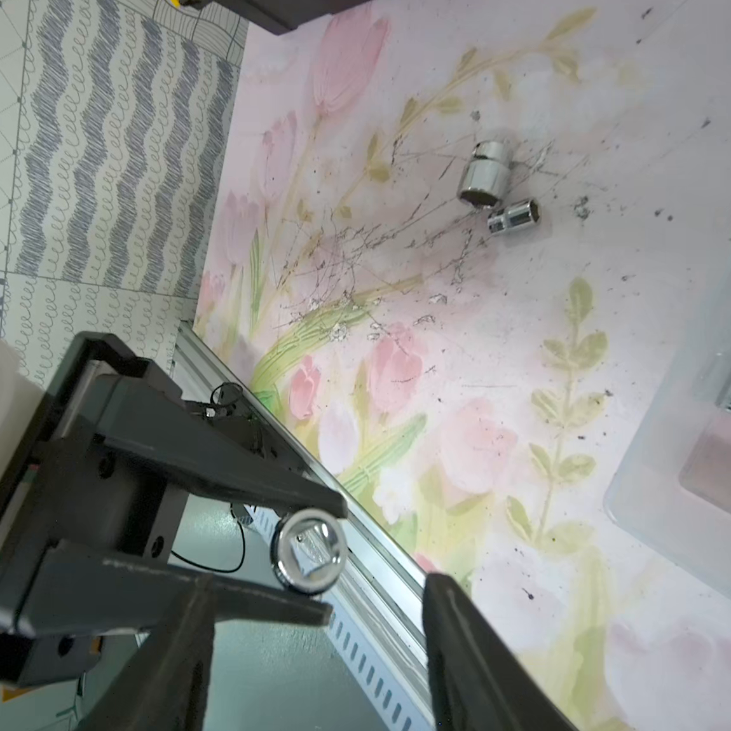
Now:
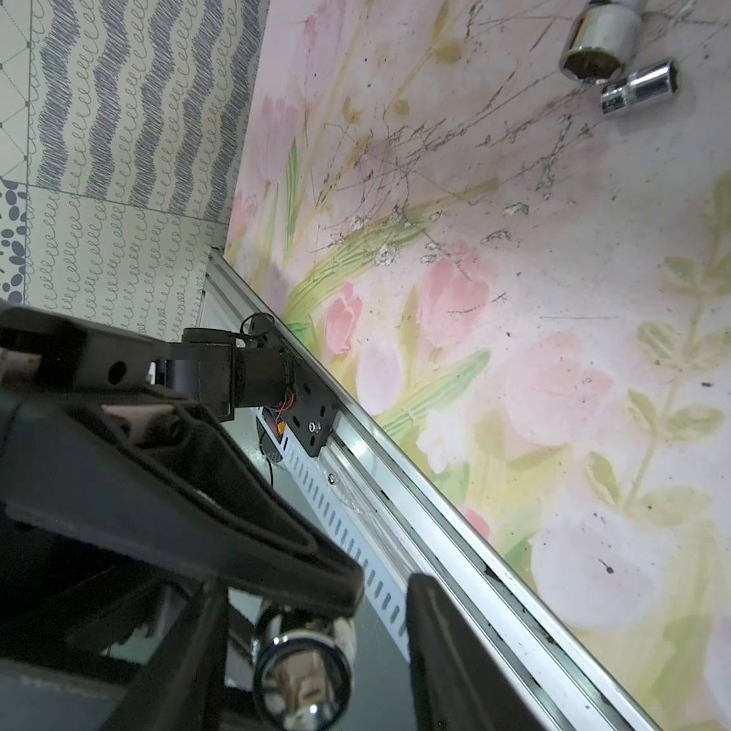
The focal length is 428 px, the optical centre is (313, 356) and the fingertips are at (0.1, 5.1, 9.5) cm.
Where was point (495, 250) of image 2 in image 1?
[424, 331]
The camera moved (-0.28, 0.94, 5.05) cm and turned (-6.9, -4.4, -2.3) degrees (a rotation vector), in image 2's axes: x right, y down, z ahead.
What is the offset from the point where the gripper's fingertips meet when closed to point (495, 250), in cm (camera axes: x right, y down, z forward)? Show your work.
Match in image 1: (424, 331)
Lens distortion: small, but non-square pixels can throw off triangulation
Depth ≈ 28.7 cm
Right of the camera ≈ 12.2 cm
Down from the camera ≈ -6.6 cm
From the fingertips = (right, down, depth) − fingertips = (12.2, -6.6, 28.7) − (0.1, 5.1, 9.5) = (12.1, -11.7, 19.2) cm
Between the fingers? no
